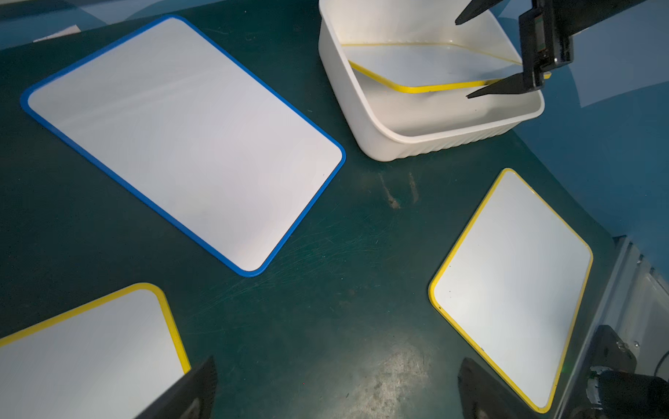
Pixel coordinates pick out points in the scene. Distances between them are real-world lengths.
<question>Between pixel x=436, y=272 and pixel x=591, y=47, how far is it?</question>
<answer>40.9 cm</answer>
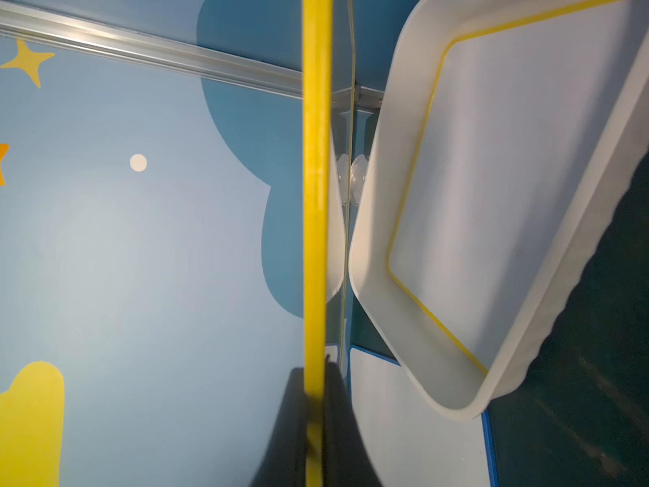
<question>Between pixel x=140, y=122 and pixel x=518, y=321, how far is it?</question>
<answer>53.4 cm</answer>
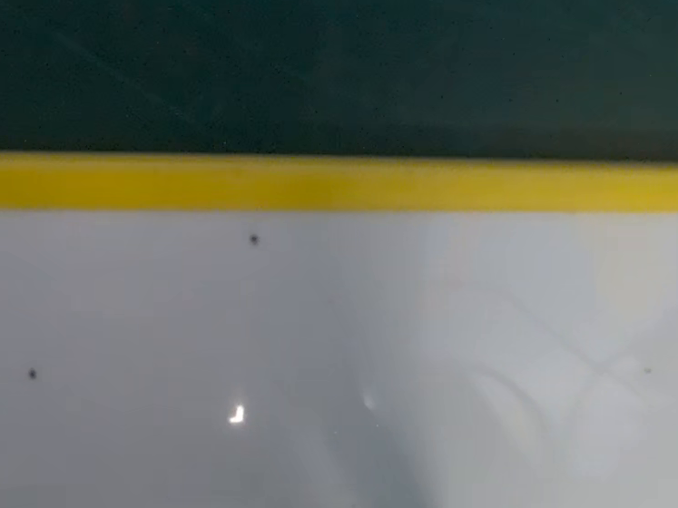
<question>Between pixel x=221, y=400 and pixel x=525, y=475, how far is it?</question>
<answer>5.3 cm</answer>
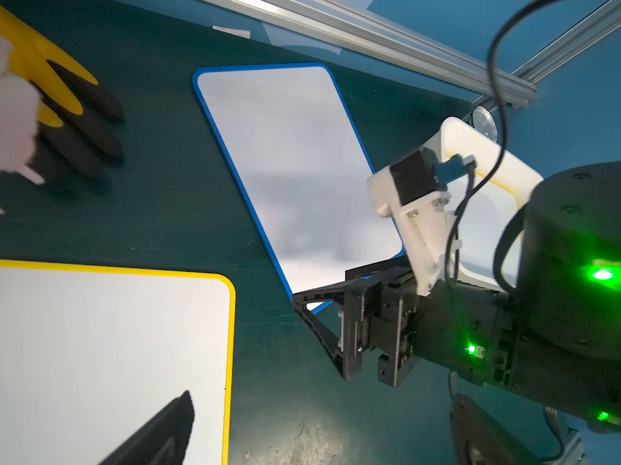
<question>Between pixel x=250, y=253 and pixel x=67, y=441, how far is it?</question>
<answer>19.6 cm</answer>
